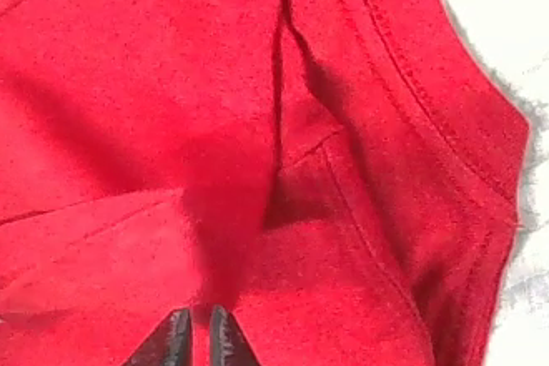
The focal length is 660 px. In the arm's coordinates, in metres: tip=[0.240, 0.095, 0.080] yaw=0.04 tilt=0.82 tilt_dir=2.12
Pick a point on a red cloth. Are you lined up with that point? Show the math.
Red cloth: at (85, 95)
Where the gripper would land if it went straight down: (293, 276)
Offset right in the picture ≈ -0.080 m
Offset up in the picture ≈ 0.054 m
Picture right, in the arm's axes = (cos(yaw), sin(yaw)) = (cos(0.04), sin(0.04)) = (0.999, 0.040)
Picture up, in the arm's axes = (-sin(yaw), cos(yaw)) = (-0.040, 0.999)
Move = offset right × picture right + offset up × picture up = -0.080 × (0.999, 0.040) + 0.054 × (-0.040, 0.999) = (-0.082, 0.051) m
New position = tip + move = (0.240, 0.095) + (-0.082, 0.051) = (0.158, 0.146) m
Distance to move = √((-0.082)² + 0.051²) = 0.097 m
Lined up (within 0.02 m)? 0.097 ≥ 0.02, so no
